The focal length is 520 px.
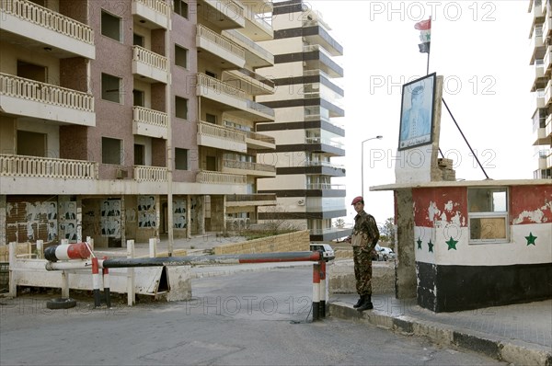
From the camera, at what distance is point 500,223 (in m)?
7.61

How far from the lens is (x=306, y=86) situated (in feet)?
207

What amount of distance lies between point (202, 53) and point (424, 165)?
29.4m

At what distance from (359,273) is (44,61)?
19290 millimetres

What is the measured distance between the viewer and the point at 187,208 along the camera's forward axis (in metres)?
32.4

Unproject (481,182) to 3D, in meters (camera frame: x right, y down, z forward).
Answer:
(2.83, -0.01, 7.12)

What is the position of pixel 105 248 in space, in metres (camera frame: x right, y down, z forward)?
(-8.21, 3.17, 24.95)

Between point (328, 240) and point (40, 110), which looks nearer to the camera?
point (40, 110)

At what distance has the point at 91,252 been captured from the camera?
30.5 feet

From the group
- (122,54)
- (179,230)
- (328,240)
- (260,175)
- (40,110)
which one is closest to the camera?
(40,110)

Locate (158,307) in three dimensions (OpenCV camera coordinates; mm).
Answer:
(-2095, 2226, 9258)

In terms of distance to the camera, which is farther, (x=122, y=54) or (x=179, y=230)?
(x=179, y=230)

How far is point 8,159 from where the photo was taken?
18.4m

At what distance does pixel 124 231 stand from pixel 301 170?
1520 inches

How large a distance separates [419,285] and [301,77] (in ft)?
187

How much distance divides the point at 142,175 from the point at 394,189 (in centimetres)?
1994

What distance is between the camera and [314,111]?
209 feet

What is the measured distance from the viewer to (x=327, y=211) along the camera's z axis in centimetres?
6462

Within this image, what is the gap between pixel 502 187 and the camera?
7648mm

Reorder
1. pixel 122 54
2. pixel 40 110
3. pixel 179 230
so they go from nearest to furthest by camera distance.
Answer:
1. pixel 40 110
2. pixel 122 54
3. pixel 179 230

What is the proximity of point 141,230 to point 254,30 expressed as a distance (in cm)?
2344

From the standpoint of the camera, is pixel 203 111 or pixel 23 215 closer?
pixel 23 215

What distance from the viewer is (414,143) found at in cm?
835
